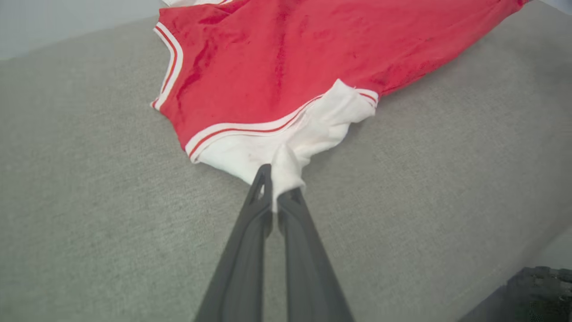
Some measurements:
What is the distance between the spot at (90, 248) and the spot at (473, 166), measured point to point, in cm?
My estimate is 32.3 centimeters.

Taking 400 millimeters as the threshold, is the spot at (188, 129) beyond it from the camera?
no

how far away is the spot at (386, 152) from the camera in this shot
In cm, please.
I'd estimate 19.8 centimeters.

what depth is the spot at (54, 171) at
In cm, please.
Close to 18.2 centimeters.

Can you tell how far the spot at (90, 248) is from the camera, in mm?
151 millimeters from the camera.

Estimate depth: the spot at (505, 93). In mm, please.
Roughly 241 millimeters.

